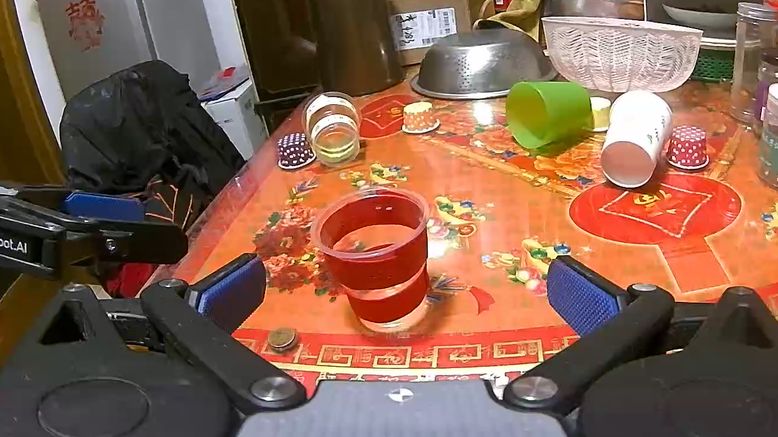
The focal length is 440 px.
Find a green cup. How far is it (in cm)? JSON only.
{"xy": [550, 113], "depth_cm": 43.7}
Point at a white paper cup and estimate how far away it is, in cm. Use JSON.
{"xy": [637, 140], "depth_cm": 34.7}
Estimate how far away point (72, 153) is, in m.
0.97
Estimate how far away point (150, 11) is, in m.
1.33
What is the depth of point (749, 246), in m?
0.27
